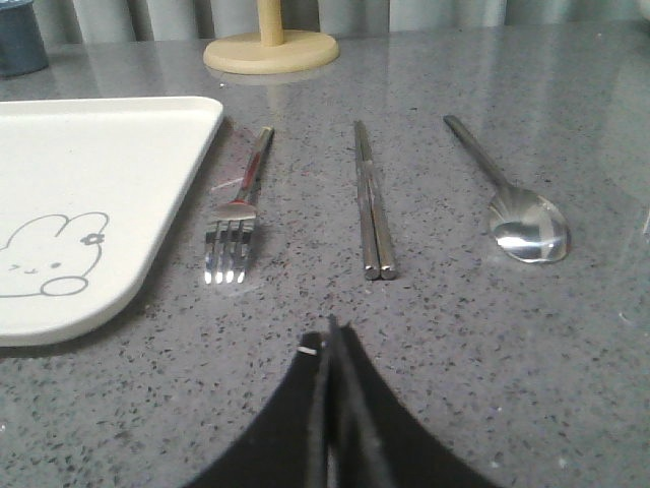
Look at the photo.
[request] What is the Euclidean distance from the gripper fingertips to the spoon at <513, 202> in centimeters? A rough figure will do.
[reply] 17
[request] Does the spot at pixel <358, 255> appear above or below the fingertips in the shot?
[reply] above
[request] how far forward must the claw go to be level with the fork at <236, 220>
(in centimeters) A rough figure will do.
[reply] 13
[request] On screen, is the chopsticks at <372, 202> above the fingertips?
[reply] yes
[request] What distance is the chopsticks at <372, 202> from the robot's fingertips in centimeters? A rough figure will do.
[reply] 17
